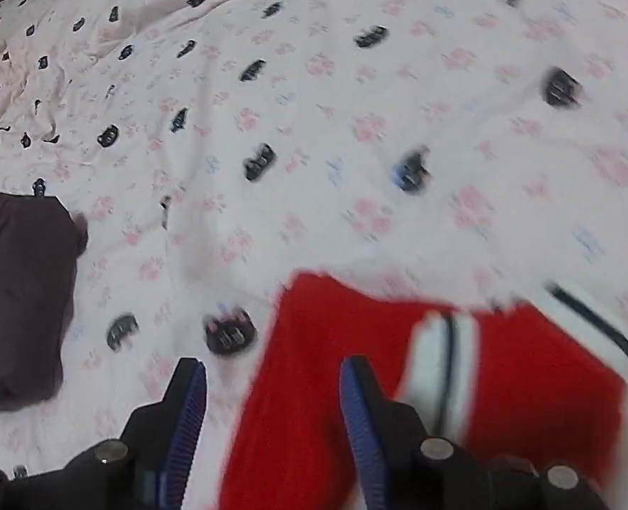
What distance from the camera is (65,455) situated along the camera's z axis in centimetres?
27.6

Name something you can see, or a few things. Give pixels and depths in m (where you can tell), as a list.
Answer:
- folded dark purple garment (3, 295): 0.323 m
- bedspread (425, 27): 0.328 m
- red garment (425, 416)

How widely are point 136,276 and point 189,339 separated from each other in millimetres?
114

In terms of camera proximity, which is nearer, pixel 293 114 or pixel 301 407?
pixel 301 407

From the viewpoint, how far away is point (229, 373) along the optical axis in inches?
9.51

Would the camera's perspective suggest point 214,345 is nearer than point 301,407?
No

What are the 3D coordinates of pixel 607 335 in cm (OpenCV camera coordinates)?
(12.6, 3.4, 15.3)

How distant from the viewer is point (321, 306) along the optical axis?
0.774ft

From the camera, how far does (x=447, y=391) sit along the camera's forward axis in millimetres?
169

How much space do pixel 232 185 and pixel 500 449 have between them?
27.0cm

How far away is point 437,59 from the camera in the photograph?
0.305 meters

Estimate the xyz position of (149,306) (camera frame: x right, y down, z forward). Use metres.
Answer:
(-0.126, 0.040, 0.317)

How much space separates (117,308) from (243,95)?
0.227 meters

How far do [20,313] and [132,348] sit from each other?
12.5cm

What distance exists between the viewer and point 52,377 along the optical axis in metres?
0.324

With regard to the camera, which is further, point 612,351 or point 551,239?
point 551,239

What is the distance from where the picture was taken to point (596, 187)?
212 millimetres

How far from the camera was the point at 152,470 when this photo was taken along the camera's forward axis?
2.71 inches
